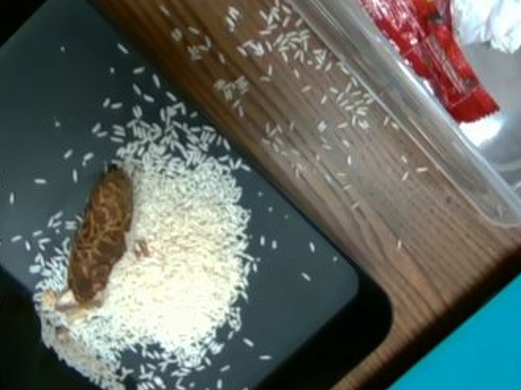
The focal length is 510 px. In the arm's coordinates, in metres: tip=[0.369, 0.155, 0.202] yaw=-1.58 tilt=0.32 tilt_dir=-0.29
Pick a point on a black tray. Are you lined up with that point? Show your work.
Black tray: pixel (48, 57)
Spot straight below the gripper: (252, 143)
Gap right in the image ≈ -0.111 m
Gap up in the image ≈ 0.048 m
Image right, in the arm's axes = (cos(yaw), sin(yaw)) = (cos(-1.58), sin(-1.58)) = (-0.009, -1.000)
Image up, in the arm's axes = (-sin(yaw), cos(yaw)) = (1.000, -0.009)
Move = gap right * image right + gap up * image up = -0.111 * (-0.009, -1.000) + 0.048 * (1.000, -0.009) = (0.049, 0.111) m
New position = tip + move = (0.369, 0.155) + (0.049, 0.111) = (0.418, 0.266) m
Length of the move = sqrt(0.049^2 + 0.111^2) = 0.121 m
Lined up (within 0.02 m)? 0.121 >= 0.02, so no
